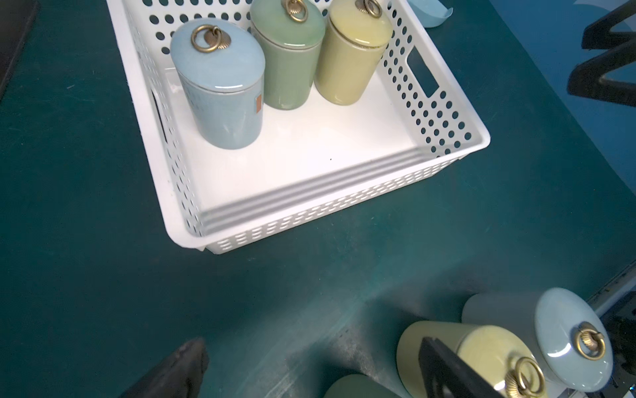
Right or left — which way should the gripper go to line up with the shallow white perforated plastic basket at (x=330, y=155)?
right
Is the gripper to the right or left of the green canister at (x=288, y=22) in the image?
right
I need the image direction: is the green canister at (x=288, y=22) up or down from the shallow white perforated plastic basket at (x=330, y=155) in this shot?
up
